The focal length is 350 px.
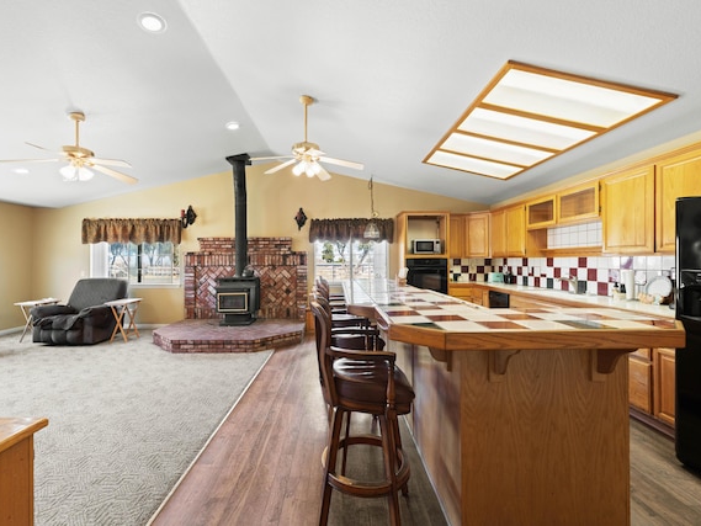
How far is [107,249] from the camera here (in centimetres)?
635

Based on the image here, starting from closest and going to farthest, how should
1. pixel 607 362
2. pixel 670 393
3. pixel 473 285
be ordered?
1. pixel 607 362
2. pixel 670 393
3. pixel 473 285

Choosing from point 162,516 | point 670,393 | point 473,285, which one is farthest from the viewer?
point 473,285

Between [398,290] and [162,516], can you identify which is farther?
[398,290]

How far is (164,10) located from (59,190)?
4.60 m

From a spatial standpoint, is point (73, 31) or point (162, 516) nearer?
point (162, 516)

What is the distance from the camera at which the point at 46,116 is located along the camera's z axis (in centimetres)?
349

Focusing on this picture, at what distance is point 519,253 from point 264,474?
411 centimetres

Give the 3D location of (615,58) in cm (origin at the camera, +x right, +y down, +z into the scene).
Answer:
(153, -119, 210)

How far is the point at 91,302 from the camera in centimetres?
563

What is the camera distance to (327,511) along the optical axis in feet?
5.09

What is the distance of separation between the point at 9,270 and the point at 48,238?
2.61ft

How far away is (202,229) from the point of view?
634 centimetres

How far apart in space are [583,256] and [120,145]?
584cm

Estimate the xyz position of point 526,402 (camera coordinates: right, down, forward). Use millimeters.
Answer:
(721, 573, 1469)

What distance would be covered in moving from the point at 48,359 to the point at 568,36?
20.0 ft

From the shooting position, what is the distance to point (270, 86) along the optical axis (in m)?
3.35

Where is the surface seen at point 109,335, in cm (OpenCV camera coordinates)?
(-375, 113, 532)

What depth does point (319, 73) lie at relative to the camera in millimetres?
2921

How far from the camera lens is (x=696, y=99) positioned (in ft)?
7.73

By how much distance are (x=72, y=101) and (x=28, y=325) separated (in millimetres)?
4379

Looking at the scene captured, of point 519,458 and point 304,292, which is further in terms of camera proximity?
point 304,292

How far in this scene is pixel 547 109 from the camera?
2802 millimetres
